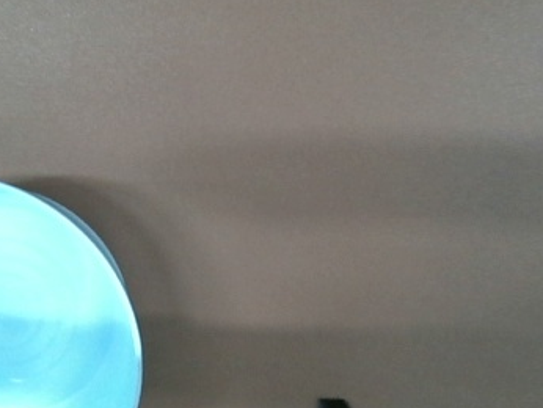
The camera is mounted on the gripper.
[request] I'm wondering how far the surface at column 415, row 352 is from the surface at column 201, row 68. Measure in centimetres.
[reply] around 13.5 cm
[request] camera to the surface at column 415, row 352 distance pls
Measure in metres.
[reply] around 0.242 m
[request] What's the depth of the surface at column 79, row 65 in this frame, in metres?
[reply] around 0.212 m
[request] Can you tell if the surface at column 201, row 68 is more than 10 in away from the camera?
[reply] no
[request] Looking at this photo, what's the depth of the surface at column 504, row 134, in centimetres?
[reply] around 23.0 cm
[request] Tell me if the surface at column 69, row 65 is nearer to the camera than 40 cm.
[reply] yes
